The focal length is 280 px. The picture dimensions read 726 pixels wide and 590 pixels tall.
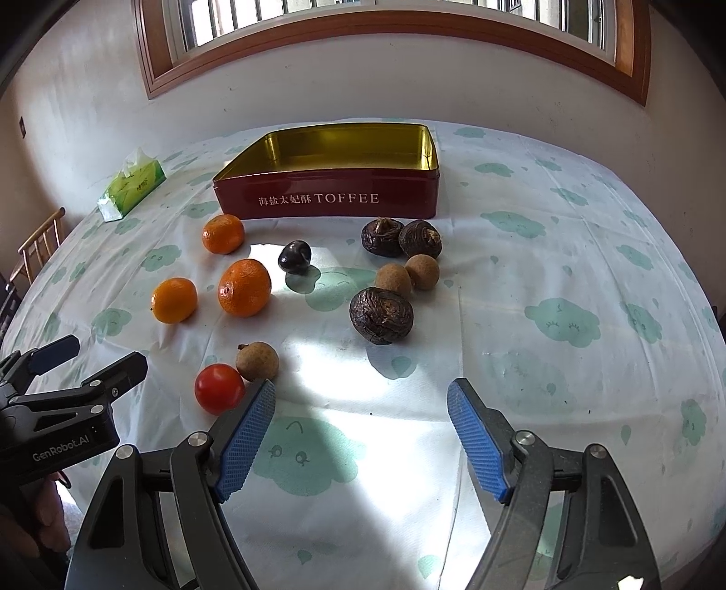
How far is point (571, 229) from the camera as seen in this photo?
24.2cm

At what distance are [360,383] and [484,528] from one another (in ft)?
0.360

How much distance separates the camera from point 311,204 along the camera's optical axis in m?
0.251

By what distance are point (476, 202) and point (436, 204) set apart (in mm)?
60

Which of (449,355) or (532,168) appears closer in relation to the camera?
(449,355)

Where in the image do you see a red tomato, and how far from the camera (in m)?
[219,388], 0.135 m

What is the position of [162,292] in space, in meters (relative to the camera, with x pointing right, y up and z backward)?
(-0.152, 0.012, -0.174)

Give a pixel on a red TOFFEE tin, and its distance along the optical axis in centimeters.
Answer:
[327,200], 24.6 centimeters

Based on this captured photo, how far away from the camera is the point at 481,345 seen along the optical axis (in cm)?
16.6

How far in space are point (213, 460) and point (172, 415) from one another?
11.5 centimetres

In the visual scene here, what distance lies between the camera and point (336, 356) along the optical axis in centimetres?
16.9

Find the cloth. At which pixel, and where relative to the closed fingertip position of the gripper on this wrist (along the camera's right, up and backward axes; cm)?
(567, 295), offset (16.9, 4.7, -5.6)

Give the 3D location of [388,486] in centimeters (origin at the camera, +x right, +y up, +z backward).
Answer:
(1.3, -8.9, -11.9)

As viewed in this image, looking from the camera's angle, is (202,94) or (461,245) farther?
(202,94)

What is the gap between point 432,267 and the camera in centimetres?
18.5

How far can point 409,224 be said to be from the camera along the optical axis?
8.00 inches

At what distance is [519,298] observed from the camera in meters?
0.187

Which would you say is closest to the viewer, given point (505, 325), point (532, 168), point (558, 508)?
point (558, 508)

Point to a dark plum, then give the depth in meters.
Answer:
(295,257), 0.202 meters

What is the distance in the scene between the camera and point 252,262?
0.181 meters

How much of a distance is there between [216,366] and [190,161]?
571mm
